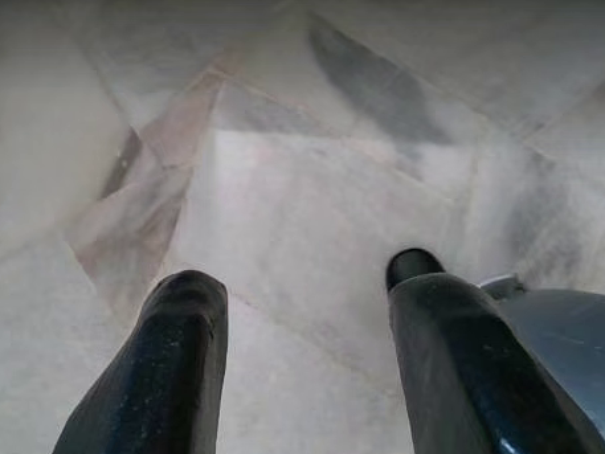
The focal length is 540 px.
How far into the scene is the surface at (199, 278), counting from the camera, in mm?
91 millimetres

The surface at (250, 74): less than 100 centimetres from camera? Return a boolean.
True

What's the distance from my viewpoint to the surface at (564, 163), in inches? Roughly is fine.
24 inches

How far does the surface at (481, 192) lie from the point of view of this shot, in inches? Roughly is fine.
25 inches

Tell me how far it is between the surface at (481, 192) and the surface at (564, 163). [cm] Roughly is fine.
9 centimetres

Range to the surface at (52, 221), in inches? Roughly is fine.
28 inches

